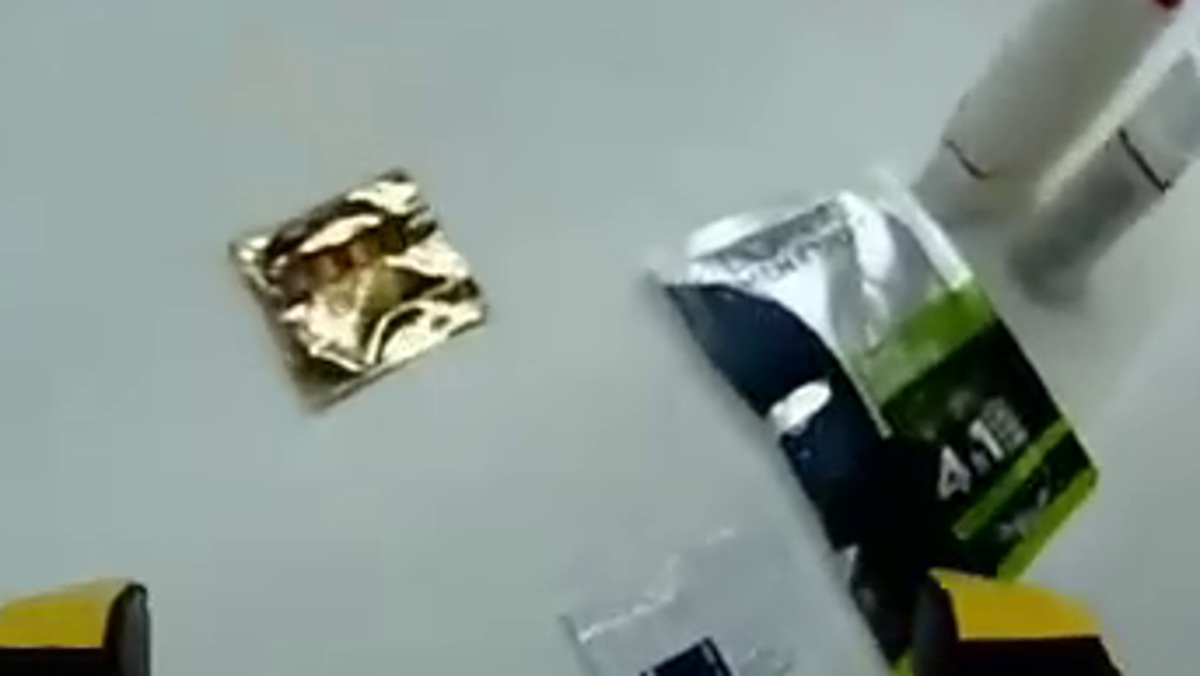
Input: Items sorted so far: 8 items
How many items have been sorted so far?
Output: So far, 8 items have been sorted.
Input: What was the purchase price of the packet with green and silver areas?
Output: The purchase price of that packet cannot be determined from the photograph.
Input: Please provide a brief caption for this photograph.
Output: Assorted packets on a pale surface
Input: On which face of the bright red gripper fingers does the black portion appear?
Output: The gripper fingers are not red; they are yellow and black.
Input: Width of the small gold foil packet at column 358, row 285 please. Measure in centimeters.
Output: 5.9 cm
